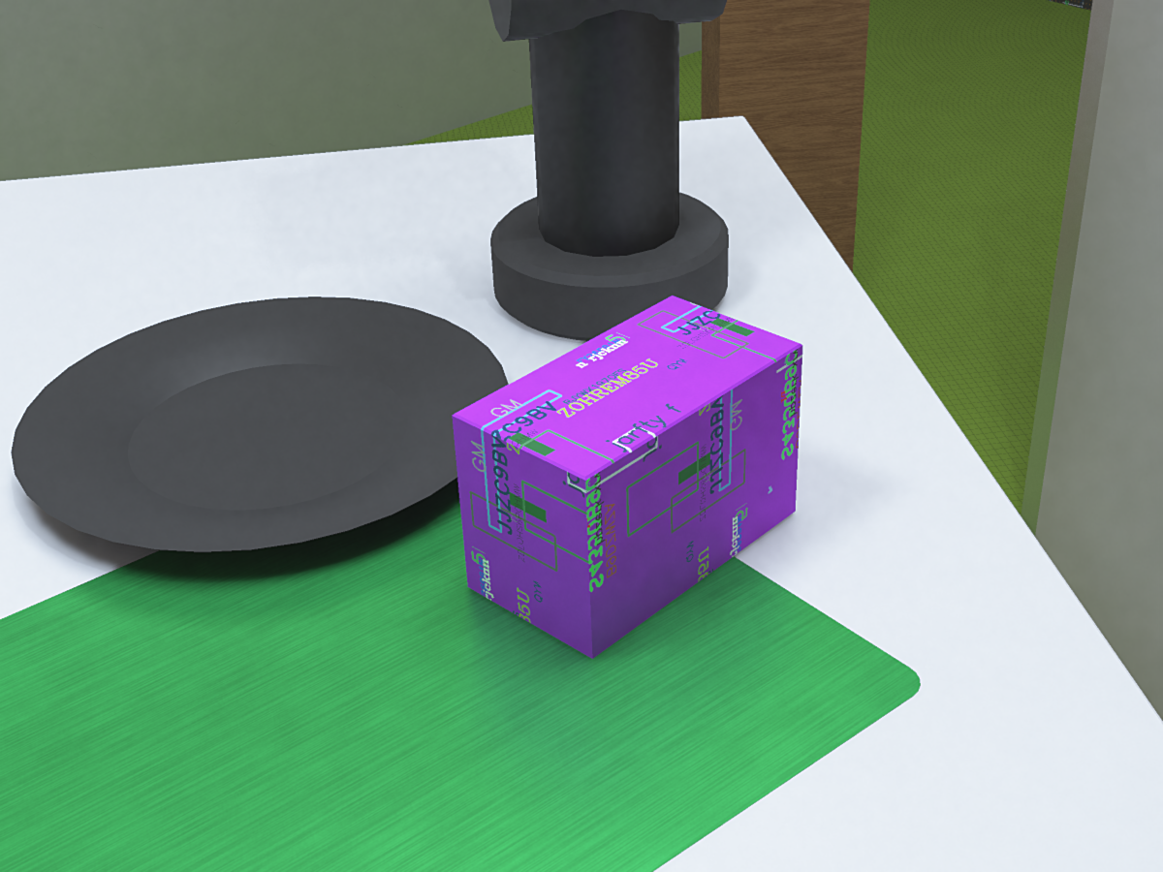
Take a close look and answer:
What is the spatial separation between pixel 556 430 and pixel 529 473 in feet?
0.059

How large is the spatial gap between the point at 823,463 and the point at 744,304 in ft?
0.487

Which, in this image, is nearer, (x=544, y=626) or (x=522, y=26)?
(x=544, y=626)

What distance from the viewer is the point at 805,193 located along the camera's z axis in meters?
2.447

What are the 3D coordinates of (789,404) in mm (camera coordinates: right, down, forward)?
(78, -12, 586)

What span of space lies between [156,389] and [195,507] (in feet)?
0.328

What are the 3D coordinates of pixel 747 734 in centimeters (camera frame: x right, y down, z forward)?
(5.5, 9.8, 51.2)

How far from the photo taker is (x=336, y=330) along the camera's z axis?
2.430ft

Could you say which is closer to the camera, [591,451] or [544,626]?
[591,451]

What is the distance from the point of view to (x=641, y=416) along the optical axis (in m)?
0.538

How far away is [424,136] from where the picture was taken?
3438mm

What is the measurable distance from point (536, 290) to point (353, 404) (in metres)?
0.108

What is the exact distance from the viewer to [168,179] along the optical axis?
37.04 inches

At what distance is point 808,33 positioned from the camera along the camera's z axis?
2.311 metres

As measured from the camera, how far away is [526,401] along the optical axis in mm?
549

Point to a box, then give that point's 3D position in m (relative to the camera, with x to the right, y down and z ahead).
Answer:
[628,470], at (0.016, 0.012, 0.522)

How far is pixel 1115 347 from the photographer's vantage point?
3.476 feet

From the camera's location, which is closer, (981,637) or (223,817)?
(223,817)
